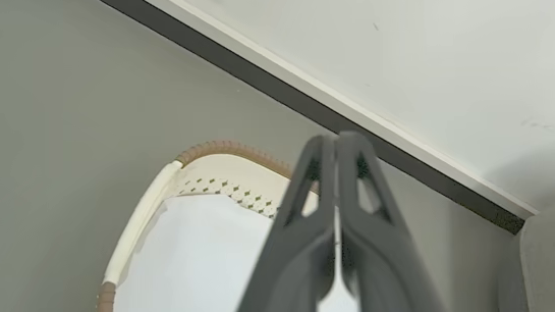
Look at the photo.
In this image, is the surface at column 513, row 303 over 300 mm away from the camera? (Y/N) Y
1000 mm: is the surface at column 225, row 255 farther than that from the camera? (Y/N) N
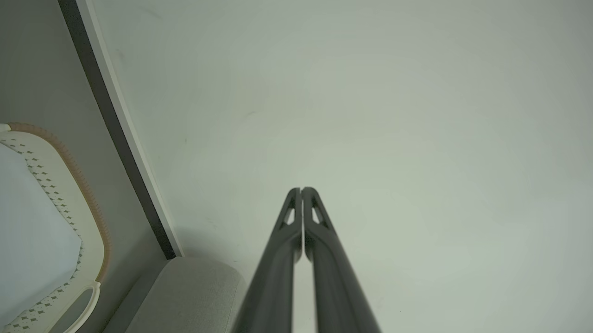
In this image, is the surface at column 368, row 119 over 1000 mm away from the camera? (Y/N) N
1100 mm: is the surface at column 460, row 12 farther than that from the camera? (Y/N) N
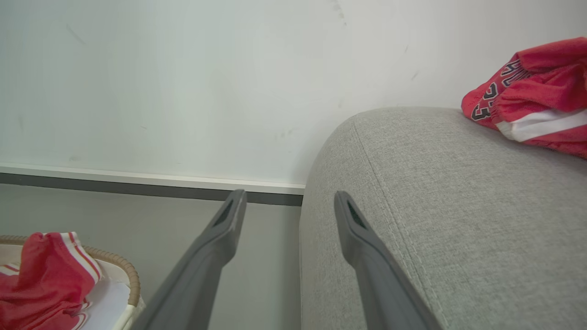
In this image, is the surface at column 275, row 209 over 290 mm away from the camera? (Y/N) Y
600 mm: is the surface at column 112, row 42 farther than that from the camera? (Y/N) N
